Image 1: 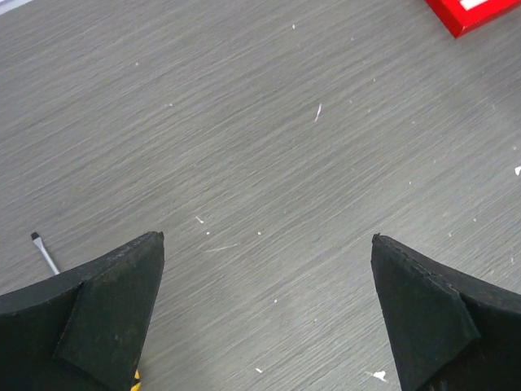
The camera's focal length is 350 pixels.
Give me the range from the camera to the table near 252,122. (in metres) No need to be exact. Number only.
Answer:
0.42
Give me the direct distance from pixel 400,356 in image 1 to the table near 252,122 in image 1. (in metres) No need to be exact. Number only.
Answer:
0.34
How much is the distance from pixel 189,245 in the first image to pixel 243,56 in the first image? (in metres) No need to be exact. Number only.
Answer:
0.24
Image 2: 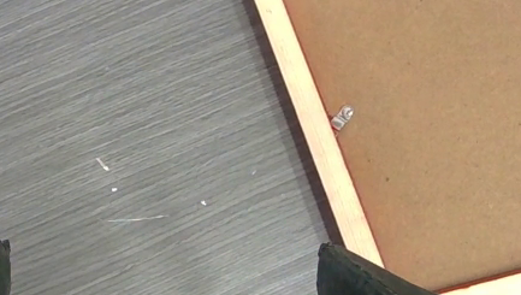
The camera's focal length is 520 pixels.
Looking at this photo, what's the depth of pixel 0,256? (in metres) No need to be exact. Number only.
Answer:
0.13
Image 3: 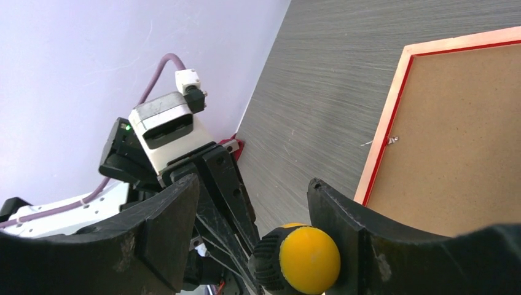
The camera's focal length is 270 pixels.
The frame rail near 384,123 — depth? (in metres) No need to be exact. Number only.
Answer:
0.37
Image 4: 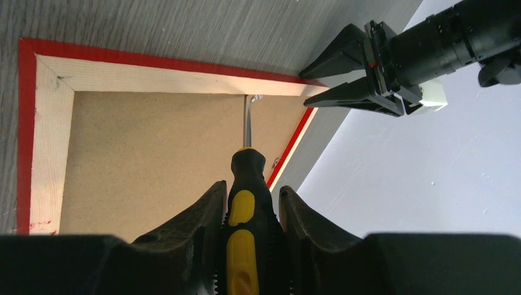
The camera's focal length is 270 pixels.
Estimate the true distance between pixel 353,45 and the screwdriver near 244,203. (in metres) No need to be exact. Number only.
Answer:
0.23
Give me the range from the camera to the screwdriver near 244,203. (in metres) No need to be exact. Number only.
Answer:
0.12
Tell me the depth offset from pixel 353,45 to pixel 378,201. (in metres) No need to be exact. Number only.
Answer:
0.34
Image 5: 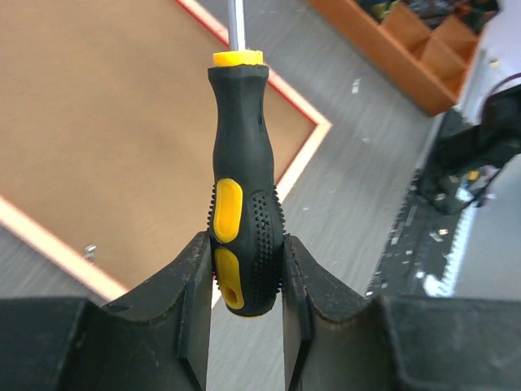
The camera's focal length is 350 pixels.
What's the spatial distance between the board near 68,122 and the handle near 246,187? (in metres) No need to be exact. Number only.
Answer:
0.30
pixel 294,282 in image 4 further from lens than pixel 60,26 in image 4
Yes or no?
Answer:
No.
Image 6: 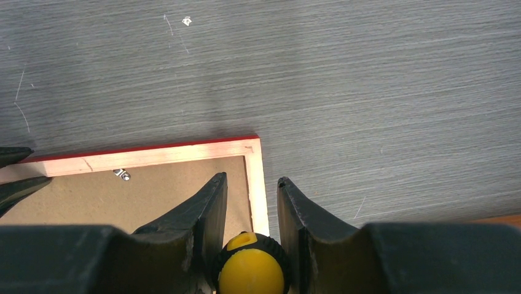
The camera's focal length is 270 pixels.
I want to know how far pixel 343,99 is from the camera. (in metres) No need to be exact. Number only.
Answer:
0.27
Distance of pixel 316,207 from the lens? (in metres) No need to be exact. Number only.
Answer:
0.10
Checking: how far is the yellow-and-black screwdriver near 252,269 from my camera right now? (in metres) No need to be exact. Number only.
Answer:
0.09
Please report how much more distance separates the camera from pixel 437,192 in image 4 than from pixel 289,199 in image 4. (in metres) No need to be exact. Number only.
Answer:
0.45
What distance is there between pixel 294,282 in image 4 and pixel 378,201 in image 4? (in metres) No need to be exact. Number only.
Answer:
0.61
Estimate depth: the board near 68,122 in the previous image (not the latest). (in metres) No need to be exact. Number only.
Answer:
0.35
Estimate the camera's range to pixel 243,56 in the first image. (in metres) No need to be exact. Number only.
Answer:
0.44
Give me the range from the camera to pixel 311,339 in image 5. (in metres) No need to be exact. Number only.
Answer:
0.06
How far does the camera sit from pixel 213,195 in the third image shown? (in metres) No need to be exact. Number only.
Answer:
0.24
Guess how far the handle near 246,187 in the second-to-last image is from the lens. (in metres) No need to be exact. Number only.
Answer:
0.12
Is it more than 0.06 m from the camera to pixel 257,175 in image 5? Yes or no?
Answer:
Yes.
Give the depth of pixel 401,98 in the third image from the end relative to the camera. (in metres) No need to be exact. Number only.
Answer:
0.30
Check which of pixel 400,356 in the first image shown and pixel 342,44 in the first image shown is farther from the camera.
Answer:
pixel 342,44 in the first image shown
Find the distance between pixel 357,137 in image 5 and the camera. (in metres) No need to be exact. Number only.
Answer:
0.52
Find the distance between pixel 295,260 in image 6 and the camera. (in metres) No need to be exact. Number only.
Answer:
0.09
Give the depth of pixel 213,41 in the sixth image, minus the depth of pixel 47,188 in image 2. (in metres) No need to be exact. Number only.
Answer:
-0.06
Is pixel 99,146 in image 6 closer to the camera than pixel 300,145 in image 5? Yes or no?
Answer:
Yes.
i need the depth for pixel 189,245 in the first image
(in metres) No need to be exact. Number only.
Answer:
0.38
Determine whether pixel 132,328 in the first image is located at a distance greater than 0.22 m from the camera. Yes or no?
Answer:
No.
